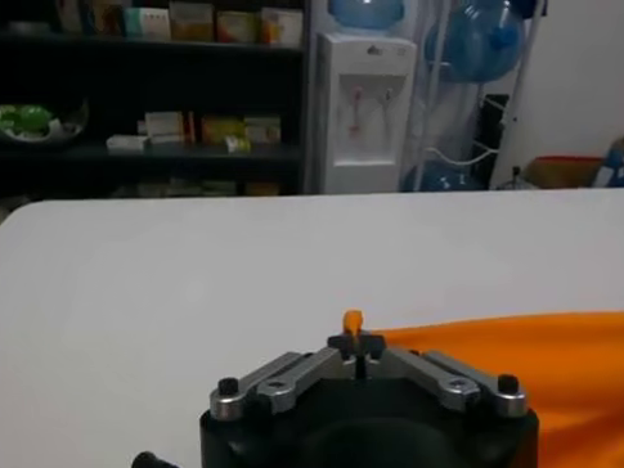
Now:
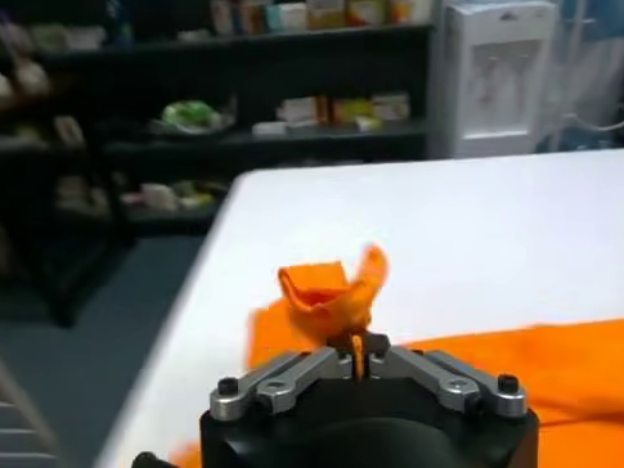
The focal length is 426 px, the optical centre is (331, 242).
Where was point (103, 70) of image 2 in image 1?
out of view
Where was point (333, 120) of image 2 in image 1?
[201, 138]
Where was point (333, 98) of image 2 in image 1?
[202, 115]
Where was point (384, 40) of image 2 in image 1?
[255, 60]
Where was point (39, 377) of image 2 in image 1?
out of view
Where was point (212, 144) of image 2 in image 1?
[54, 156]
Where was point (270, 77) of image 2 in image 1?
[129, 86]
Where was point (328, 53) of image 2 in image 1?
[196, 66]
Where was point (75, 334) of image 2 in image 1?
out of view
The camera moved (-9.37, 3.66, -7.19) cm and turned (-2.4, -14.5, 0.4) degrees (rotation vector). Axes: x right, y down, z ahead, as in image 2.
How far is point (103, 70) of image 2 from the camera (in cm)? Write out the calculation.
Same point in image 1: out of view, so can't triangulate
Estimated depth ~ 181.0 cm
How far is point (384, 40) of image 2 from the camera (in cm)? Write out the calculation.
Same point in image 1: (255, 60)
Lens distortion: small
Without the rotation = (255, 60) rotated by (2.4, 14.5, -0.4) degrees = (362, 41)
Shift in x = 362 - 384 = -22 px
Pixels from centre = 362 - 331 = 31 px
Depth = (focal length * move right - pixels from centre * move ahead) / shift = (426 * (-9.37) - 31 * (-7.19)) / (-22) = (-3991.62 - (-222.89)) / (-22) = -3768.73 / (-22) = 171.3 cm
